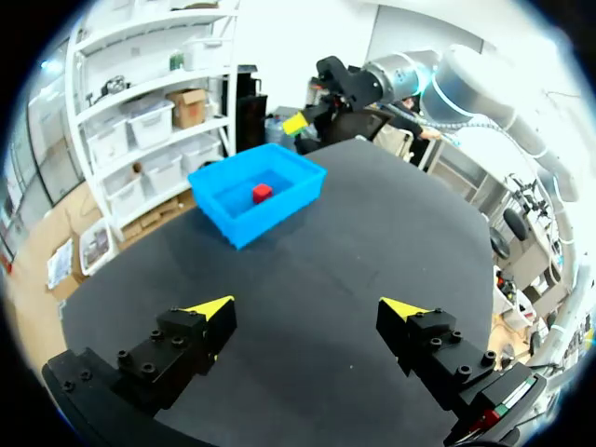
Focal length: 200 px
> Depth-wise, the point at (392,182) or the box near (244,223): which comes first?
box near (244,223)
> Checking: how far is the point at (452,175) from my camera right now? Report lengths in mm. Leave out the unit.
2174
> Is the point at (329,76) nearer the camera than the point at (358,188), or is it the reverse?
point at (329,76)
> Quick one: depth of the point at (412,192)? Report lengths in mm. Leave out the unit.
547
